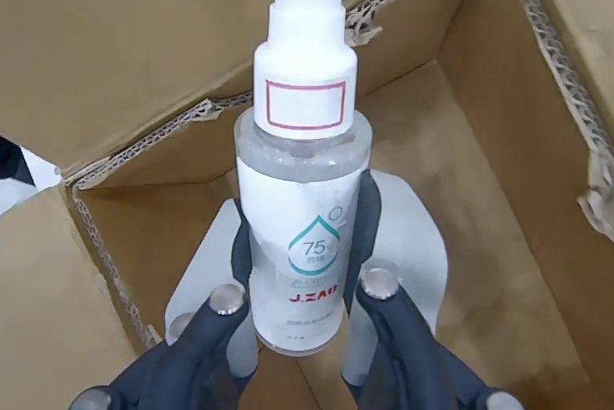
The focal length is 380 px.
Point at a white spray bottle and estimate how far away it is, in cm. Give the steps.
Location: (303, 143)
Edge pixels: (236, 142), (370, 142)
Size in the image = 370 - 236 = 134 px
True size ~ 3.6 cm
Depth = focal length * true size / size in the image = 380 * 3.6 / 134 = 10.2 cm
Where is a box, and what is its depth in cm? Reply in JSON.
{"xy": [591, 75], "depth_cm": 14.4}
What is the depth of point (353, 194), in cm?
10.9
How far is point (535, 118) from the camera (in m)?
0.192
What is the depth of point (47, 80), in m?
0.151
